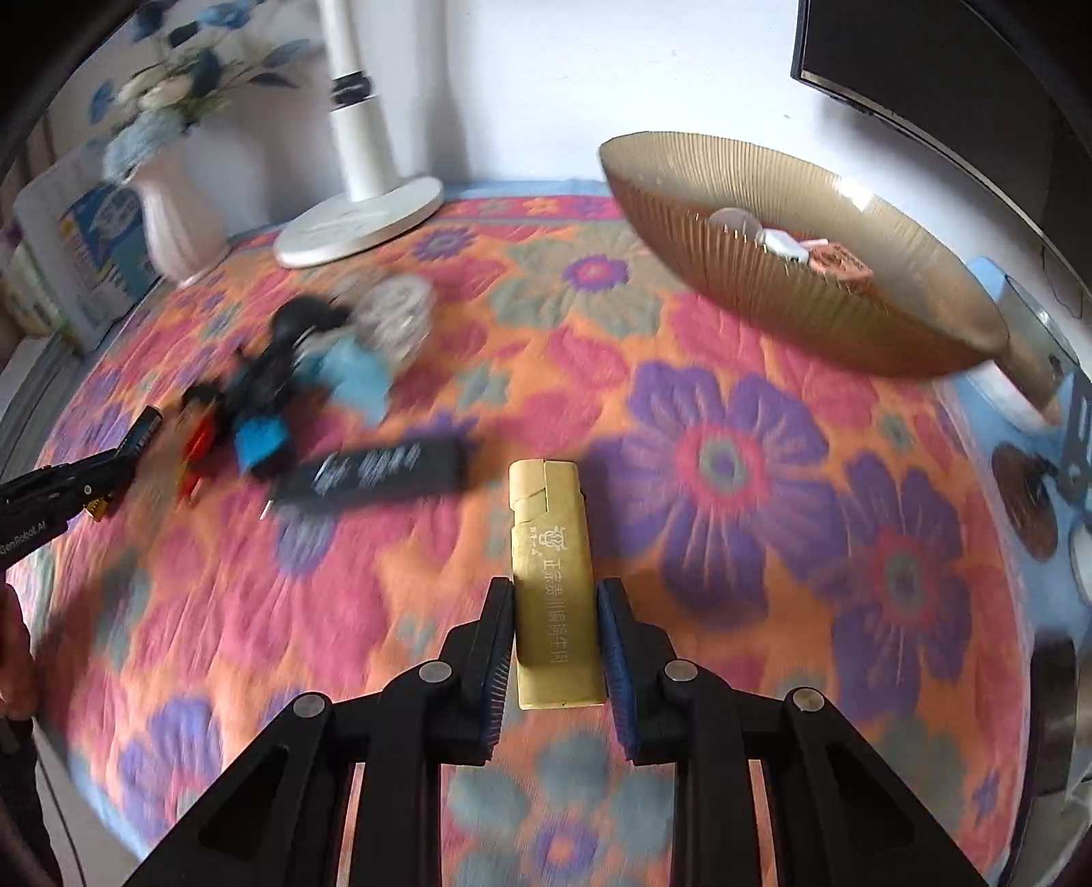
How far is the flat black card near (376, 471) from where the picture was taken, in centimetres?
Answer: 14.0 cm or so.
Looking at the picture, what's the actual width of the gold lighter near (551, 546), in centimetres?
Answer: That'd be about 2.2 cm.
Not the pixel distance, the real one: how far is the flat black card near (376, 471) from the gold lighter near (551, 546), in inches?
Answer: Around 2.7 in, point to point.
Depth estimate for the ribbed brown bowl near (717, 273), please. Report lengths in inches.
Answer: Estimated at 5.7 in.
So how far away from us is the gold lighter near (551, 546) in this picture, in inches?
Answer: 4.8 in.
